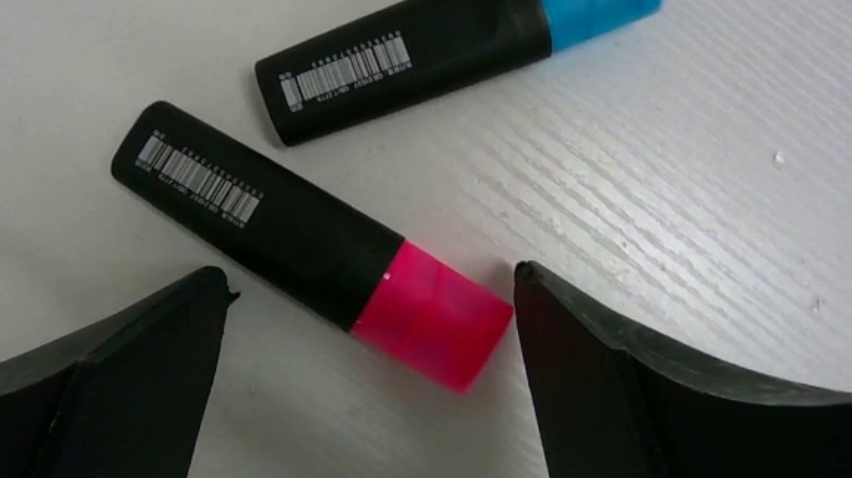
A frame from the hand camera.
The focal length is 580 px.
<question>A graduated filter darkens the photo progressively toward its bottom edge. Which of the blue marker at pixel (453,28) or the pink marker at pixel (306,243) gets darkened more?</question>
<answer>the pink marker</answer>
<question>To approach the blue marker at pixel (453,28) from the side away from the pink marker at pixel (306,243), do I come in from the right or left, in the camera view?</question>
<answer>right</answer>
<question>To give the pink marker at pixel (306,243) more sideways clearance from the blue marker at pixel (453,28), which way should the pink marker at pixel (306,243) be slid in the image, right or left?</question>
<answer>left</answer>
